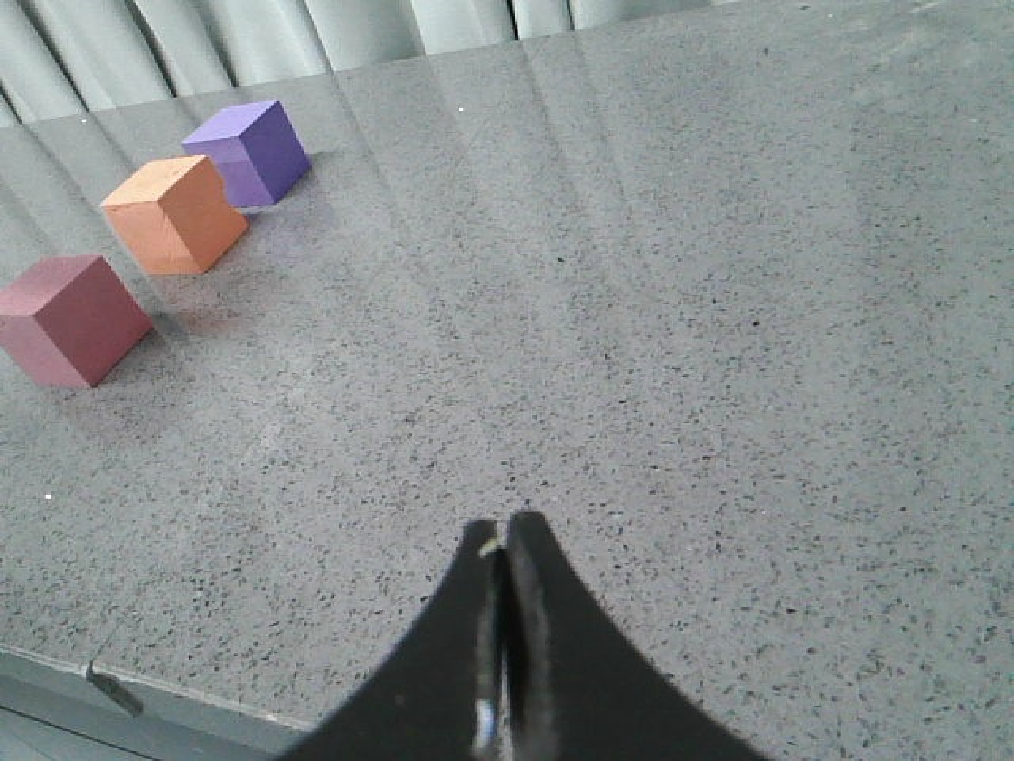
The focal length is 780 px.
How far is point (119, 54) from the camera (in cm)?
92.6
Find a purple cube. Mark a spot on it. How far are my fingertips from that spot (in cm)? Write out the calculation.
Where the fingertips would meet: pixel (521, 576), depth ≈ 11.7 cm
Purple cube: pixel (251, 143), depth ≈ 59.5 cm
Ahead = object depth - fingertip depth = 59.5 - 11.7 = 47.8 cm
Right of the fingertips ≈ -19.3 cm
Down from the fingertips ≈ -19.8 cm
Distance = √(ahead² + right² + down²) = √(47.8² + (-19.3)² + (-19.8)²) = 55.2 cm
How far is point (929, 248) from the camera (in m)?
0.363
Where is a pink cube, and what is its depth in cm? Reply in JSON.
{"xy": [72, 321], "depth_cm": 47.1}
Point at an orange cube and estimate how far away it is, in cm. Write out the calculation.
Position in the image: (170, 214)
Edges: (143, 167), (211, 265)
Apparent span = √((211 - 143)² + (265 - 167)²) = 119 px
Actual span ≈ 8.6 cm
Distance from the camera = focal length × actual span / apparent span = 780 × 8.6 / 119 = 56.4 cm
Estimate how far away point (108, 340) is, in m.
0.492
